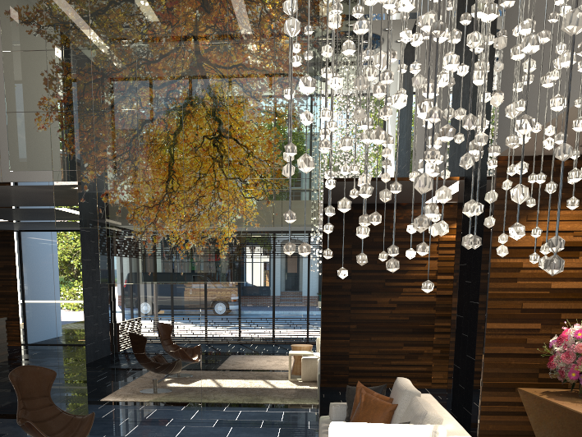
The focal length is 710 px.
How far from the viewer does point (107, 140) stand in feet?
24.6

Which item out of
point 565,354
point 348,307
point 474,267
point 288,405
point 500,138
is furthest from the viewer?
point 348,307

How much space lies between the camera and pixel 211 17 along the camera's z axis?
7.55 m

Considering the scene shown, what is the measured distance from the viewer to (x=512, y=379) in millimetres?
6746

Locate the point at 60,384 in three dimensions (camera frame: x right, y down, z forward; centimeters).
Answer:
(-374, 258, 1108)

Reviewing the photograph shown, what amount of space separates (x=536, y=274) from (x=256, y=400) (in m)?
3.38

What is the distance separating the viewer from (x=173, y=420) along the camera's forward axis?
26.8 feet

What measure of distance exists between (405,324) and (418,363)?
65cm

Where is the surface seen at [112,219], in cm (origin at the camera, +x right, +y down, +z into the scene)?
(-183, 1, 744)

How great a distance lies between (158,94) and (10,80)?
151 cm

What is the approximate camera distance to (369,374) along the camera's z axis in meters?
11.0

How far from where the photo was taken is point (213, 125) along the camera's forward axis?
7475 millimetres

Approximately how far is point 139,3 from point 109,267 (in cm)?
252

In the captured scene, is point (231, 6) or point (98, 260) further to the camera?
point (98, 260)

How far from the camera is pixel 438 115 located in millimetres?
1686

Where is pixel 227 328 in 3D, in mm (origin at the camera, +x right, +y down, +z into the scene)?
(-729, 1239, 8234)

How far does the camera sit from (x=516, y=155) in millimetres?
6887

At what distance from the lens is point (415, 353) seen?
434 inches

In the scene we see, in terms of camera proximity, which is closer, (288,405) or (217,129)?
(217,129)

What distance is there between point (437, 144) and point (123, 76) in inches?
228

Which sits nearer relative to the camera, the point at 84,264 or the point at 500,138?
the point at 500,138

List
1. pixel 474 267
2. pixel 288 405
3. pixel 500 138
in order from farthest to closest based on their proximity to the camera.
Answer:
1. pixel 288 405
2. pixel 474 267
3. pixel 500 138

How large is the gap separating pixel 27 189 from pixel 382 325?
5.47 metres
